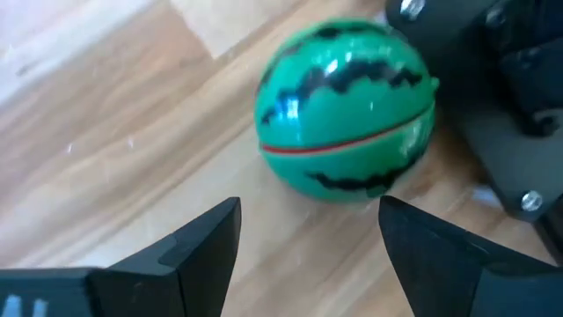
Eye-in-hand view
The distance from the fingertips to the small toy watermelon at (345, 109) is 0.041 meters.
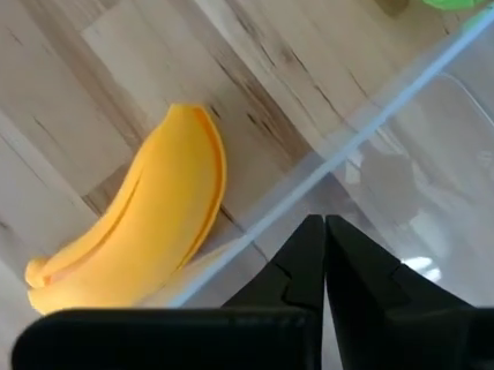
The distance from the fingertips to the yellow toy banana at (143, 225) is 0.067 meters.
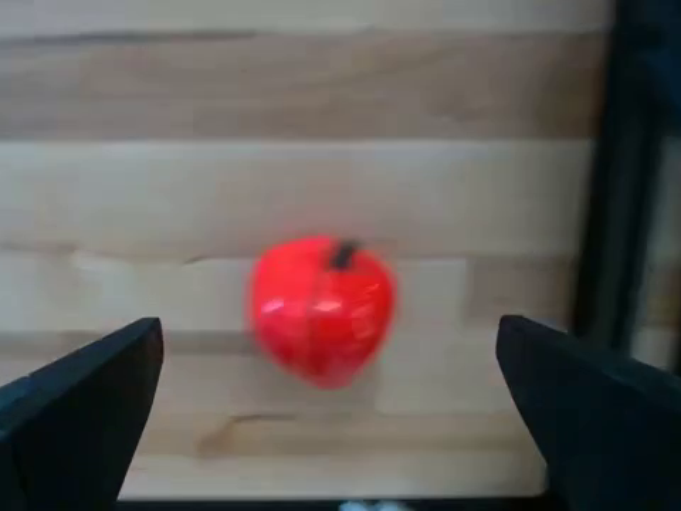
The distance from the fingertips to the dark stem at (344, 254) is 0.069 meters.
